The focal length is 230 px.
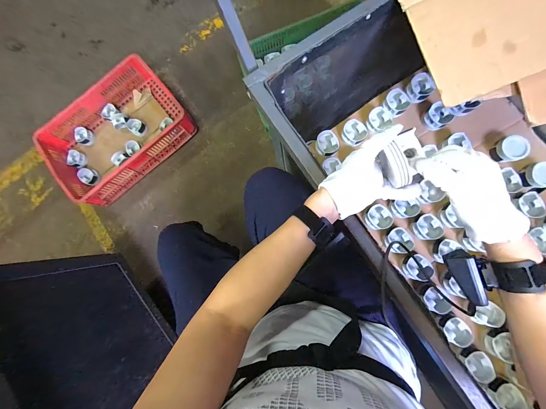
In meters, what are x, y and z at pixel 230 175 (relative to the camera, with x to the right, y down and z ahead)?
(-0.198, -0.138, 1.092)

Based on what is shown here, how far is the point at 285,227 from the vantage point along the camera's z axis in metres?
0.326

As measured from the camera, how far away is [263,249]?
0.306 m

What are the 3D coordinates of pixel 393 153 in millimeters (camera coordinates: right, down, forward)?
(170, -72, 329)

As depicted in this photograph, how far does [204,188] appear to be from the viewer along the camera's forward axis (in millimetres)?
1095

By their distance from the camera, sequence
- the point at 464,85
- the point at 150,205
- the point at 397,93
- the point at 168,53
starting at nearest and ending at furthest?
1. the point at 464,85
2. the point at 397,93
3. the point at 150,205
4. the point at 168,53

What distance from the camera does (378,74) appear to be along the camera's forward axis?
732 millimetres

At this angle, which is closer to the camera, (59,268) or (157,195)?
(59,268)

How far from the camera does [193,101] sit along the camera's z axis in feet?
4.013

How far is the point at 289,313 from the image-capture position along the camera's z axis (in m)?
0.394

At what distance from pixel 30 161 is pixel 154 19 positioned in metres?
0.974

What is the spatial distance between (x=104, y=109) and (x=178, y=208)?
2.028 feet

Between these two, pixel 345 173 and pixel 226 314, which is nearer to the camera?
pixel 226 314

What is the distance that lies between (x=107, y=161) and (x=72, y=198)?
0.992ft

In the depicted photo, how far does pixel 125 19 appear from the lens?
1.283 metres

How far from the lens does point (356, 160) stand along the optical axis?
1.109 ft

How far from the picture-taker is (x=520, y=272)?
0.875 ft

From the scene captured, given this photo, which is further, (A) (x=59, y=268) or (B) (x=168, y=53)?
(B) (x=168, y=53)

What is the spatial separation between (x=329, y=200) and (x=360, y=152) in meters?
0.083

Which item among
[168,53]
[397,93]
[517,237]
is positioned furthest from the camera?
[168,53]

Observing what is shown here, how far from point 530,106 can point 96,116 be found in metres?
1.544

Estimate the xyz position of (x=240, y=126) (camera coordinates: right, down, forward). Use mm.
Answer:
(-156, -372, 1116)

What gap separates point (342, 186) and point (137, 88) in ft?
4.156
